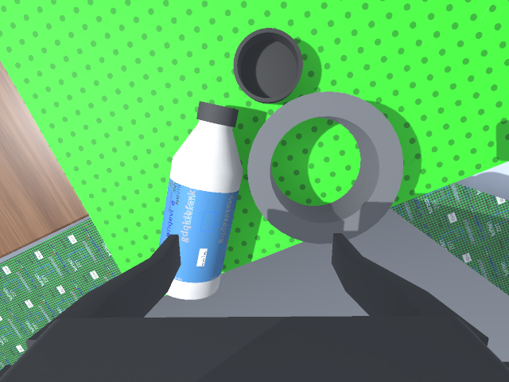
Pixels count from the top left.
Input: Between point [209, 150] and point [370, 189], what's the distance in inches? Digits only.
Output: 4.7
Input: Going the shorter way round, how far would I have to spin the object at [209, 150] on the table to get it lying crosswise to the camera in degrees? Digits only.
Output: 78
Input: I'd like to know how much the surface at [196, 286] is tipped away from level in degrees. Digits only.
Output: 28
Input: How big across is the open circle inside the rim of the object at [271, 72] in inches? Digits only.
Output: 1.8
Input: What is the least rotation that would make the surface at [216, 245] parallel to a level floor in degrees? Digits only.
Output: 51
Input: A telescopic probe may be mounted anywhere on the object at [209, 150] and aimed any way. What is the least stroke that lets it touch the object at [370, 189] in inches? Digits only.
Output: 0.2
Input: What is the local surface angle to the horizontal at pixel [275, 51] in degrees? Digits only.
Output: 0
